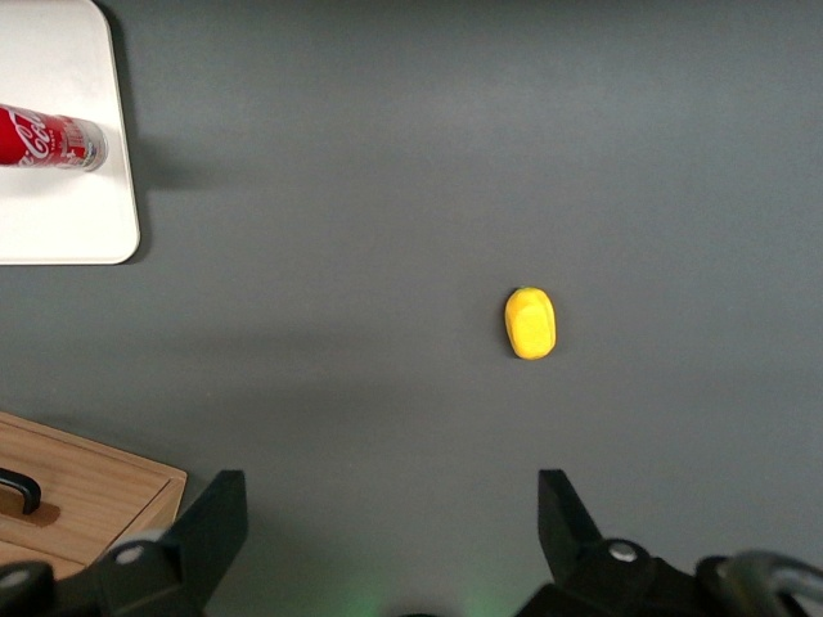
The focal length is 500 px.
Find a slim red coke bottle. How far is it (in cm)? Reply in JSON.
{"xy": [52, 136], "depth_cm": 44.6}
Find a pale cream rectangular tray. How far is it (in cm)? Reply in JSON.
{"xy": [64, 217], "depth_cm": 53.6}
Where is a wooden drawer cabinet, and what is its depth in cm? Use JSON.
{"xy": [77, 501], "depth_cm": 50.9}
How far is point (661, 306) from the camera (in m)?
0.563
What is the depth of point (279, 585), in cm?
65.4
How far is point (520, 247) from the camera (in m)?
0.546
